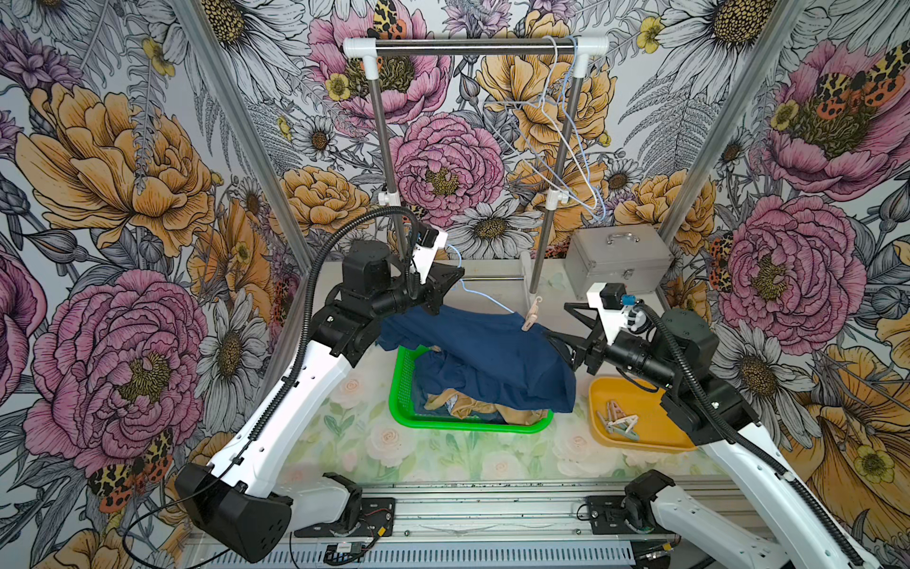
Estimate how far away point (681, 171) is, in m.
1.028
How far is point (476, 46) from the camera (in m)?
0.591
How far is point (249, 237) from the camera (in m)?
0.947
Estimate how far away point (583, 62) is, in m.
0.614
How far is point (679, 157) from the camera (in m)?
0.995
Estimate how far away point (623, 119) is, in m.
0.911
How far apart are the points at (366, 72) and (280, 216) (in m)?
0.617
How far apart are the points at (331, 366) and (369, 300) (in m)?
0.102
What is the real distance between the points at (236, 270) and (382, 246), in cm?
57.7
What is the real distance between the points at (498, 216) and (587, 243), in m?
0.284
